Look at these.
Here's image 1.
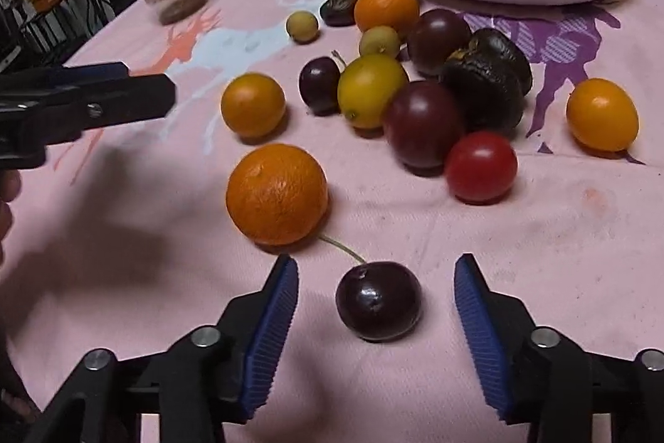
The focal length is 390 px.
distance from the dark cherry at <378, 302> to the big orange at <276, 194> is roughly 58 mm
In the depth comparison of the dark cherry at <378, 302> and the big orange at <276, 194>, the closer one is the dark cherry.
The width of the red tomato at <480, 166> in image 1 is 31 mm.
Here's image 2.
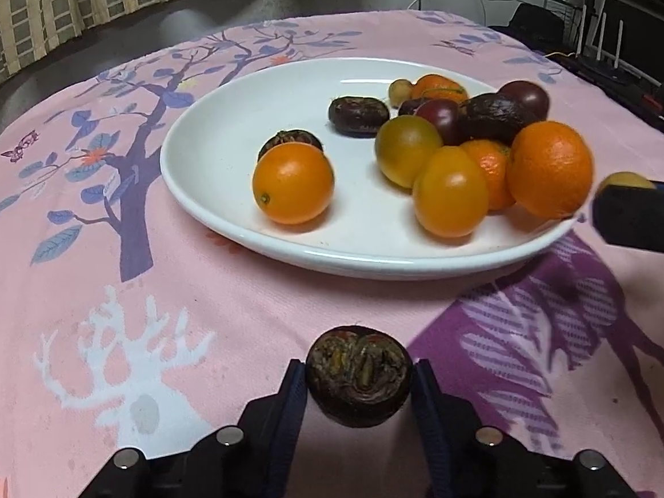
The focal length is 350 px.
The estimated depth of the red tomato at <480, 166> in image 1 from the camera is 150 mm.
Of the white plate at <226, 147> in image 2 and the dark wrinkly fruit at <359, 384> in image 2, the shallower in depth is the dark wrinkly fruit.
